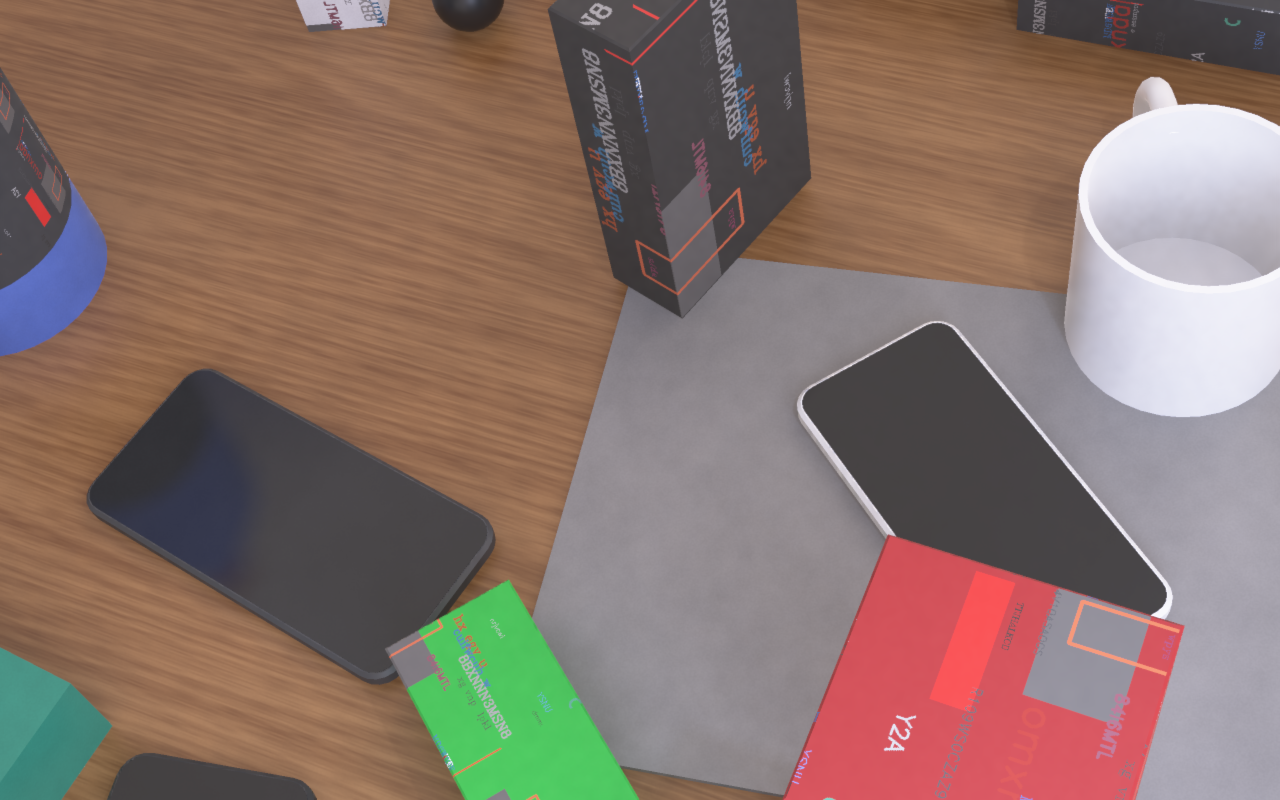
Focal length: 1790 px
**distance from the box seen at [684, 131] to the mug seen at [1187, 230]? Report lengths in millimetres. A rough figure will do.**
~211 mm

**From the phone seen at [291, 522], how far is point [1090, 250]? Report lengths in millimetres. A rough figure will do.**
~320 mm

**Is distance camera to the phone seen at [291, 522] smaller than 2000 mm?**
yes

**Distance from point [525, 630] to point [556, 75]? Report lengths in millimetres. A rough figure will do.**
~301 mm

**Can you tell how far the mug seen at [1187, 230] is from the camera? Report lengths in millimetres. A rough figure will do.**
~715 mm

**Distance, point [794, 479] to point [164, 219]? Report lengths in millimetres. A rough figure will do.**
~318 mm

